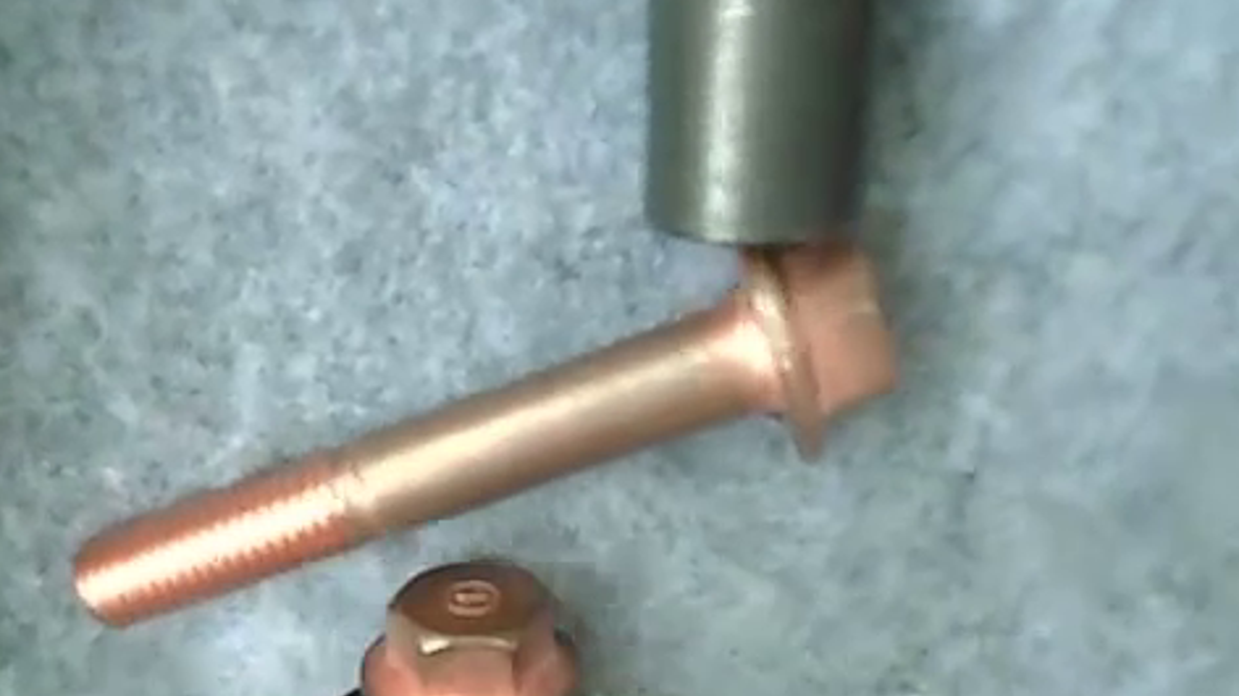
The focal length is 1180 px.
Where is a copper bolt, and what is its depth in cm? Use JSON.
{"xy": [794, 348], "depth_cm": 9.5}
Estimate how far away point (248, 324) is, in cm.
10.7
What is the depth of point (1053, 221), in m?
0.103
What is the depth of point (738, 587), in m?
0.118
